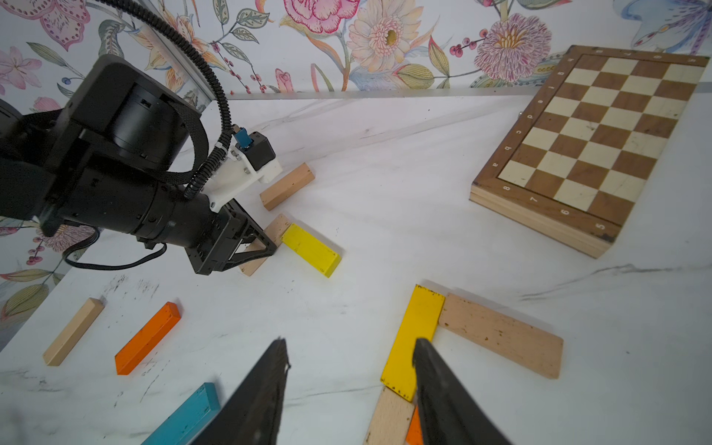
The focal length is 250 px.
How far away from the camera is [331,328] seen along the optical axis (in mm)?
275

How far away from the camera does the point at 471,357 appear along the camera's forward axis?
222 mm

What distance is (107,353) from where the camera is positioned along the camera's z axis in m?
0.356

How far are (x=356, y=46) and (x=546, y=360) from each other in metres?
0.481

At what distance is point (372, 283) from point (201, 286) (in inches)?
10.04

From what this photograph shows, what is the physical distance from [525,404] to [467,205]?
17.8 centimetres

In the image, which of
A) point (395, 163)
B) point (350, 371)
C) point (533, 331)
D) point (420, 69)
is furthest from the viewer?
point (420, 69)

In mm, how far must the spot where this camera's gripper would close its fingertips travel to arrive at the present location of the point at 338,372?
184

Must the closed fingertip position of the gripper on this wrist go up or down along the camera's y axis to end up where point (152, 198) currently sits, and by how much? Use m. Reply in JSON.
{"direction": "up", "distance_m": 0.062}

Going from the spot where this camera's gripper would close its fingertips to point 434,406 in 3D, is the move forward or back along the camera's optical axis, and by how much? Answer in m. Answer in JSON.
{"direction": "back", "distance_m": 0.018}

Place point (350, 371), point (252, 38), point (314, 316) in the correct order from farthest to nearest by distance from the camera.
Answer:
point (252, 38) → point (314, 316) → point (350, 371)

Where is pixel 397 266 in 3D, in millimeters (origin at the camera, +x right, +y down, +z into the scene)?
(57, 57, 285)

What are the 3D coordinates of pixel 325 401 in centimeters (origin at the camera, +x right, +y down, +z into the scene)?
(-2.1, 17.0, 24.1)

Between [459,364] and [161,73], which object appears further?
[161,73]

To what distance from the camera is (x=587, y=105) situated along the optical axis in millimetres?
274

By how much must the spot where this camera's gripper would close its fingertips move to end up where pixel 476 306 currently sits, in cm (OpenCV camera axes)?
(11.7, 2.9, 13.3)

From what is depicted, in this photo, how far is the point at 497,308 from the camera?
234mm

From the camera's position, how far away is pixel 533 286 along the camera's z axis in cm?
23.3

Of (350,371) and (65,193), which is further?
(350,371)

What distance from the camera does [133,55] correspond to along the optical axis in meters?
0.563

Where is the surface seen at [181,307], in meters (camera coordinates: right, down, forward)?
(-0.236, 0.125, 0.355)

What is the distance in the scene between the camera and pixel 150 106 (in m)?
0.183

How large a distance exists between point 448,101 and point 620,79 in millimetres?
187

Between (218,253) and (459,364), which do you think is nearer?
(459,364)

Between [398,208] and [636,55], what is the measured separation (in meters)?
0.316

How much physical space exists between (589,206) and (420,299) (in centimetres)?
17.0

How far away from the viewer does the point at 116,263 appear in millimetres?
454
